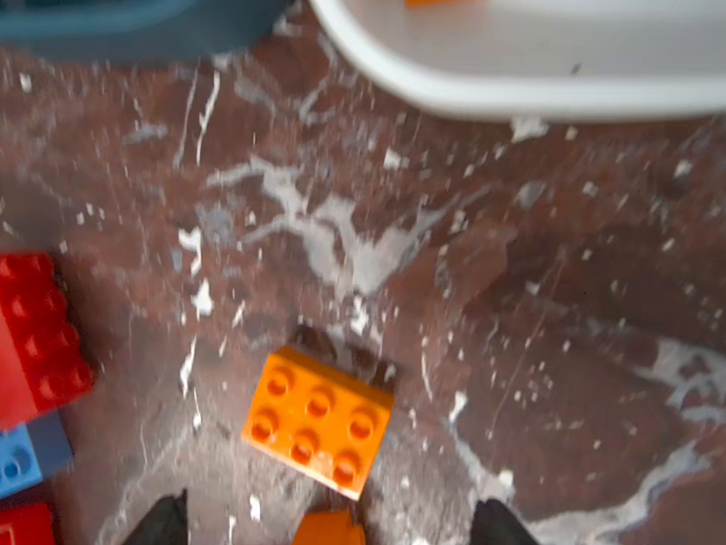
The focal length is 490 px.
Question: Suppose the robot spins its wrist half a turn around the camera's viewing axis. Would the red lego at column 37, row 371 then appear right or left of the orange lego at column 318, row 416?
Answer: right

Question: To crop away whatever lies beyond the orange lego at column 318, row 416, on the side opposite the red lego at column 37, row 371, which edge of the image would you trim, right or left?
Answer: right

